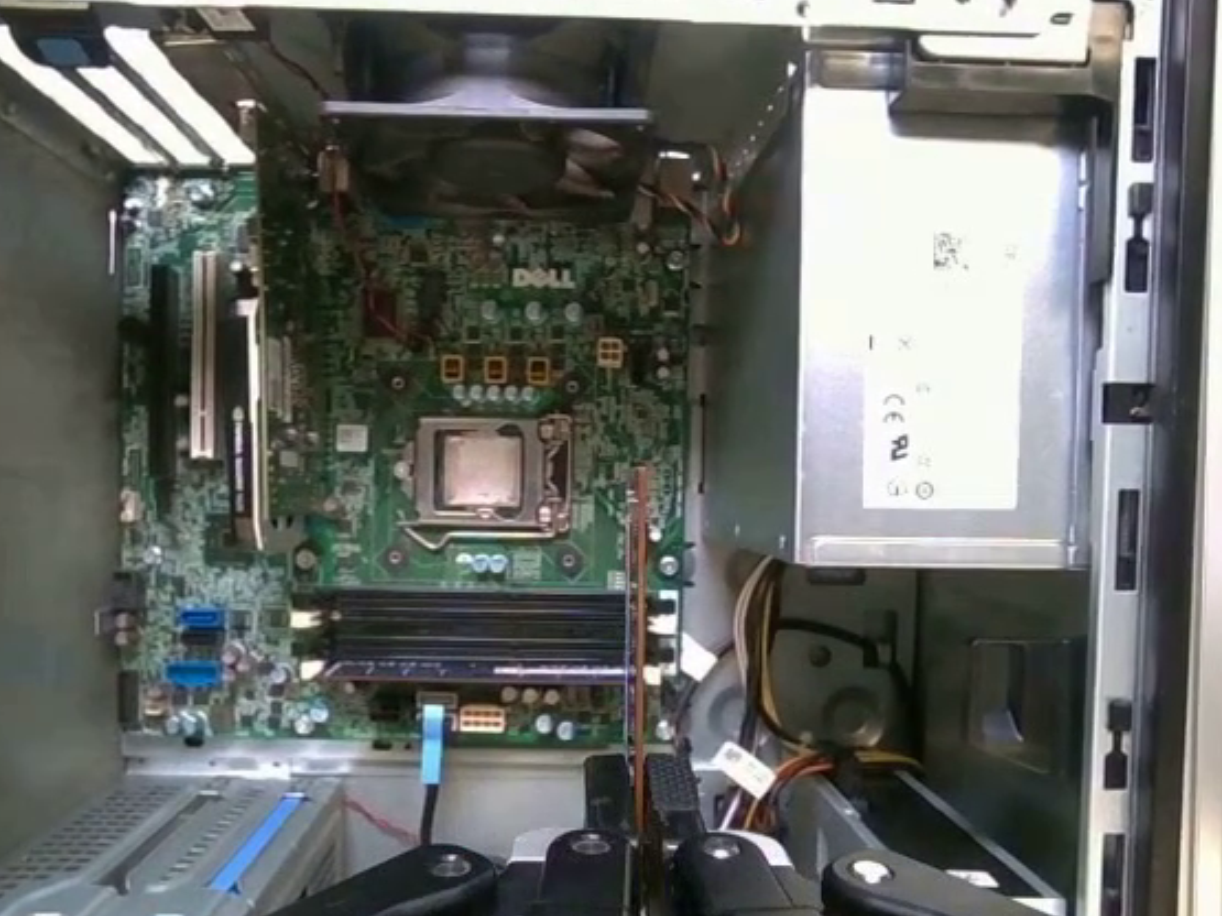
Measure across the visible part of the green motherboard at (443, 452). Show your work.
Physical span ≈ 24.3 cm
Edges: (123, 441), (685, 461)
Apparent span = √((685 - 123)² + (461 - 441)²) = 562 px
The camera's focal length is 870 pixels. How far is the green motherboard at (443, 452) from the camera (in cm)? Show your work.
Distance = focal length · physical span / apparent span = 870 · 24.3 / 562 = 37.6 cm
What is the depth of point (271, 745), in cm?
39.0
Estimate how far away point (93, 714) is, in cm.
36.0
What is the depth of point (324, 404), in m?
0.37
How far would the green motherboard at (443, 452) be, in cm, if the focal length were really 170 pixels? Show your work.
Distance = focal length · physical span / apparent span = 170 · 24.3 / 562 = 7.4 cm
